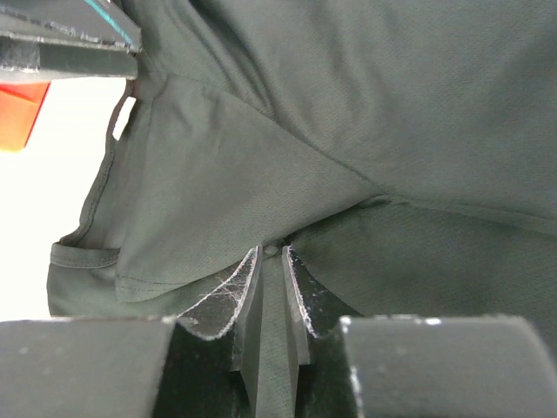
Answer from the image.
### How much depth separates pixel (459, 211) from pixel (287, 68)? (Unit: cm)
5.0 cm, approximately.

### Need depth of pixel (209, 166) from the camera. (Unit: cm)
It's 20.6 cm away.

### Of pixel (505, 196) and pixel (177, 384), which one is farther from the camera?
Pixel (505, 196), by depth.

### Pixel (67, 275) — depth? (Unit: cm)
I'd say 24.9 cm.

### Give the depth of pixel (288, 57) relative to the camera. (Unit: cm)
About 18.5 cm from the camera.

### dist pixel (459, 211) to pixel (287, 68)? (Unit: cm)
Close to 11.4 cm.

